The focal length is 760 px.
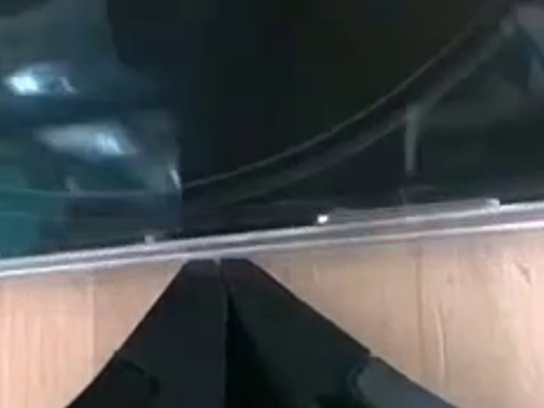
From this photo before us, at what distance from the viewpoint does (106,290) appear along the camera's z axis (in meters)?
0.11

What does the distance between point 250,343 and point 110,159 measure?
0.126 feet

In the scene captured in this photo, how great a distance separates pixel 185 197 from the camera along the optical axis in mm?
107

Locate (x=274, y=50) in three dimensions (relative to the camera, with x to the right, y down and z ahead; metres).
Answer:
(0.000, -0.020, 0.098)

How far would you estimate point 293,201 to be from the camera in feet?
0.35

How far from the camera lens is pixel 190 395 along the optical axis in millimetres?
66

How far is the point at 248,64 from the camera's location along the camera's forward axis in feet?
0.32

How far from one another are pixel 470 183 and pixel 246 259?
32 mm

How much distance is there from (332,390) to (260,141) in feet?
0.14

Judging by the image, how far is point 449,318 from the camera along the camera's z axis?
0.343ft

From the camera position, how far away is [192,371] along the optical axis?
7.1 centimetres

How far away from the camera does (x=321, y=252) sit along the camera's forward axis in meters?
0.11

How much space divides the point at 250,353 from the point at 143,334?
0.01 metres

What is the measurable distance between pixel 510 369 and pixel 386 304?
17mm

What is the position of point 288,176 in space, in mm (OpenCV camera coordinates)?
(2, -4, 106)

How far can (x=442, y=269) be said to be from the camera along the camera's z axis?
0.345 ft

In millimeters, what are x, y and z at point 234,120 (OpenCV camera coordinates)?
(-5, -11, 102)
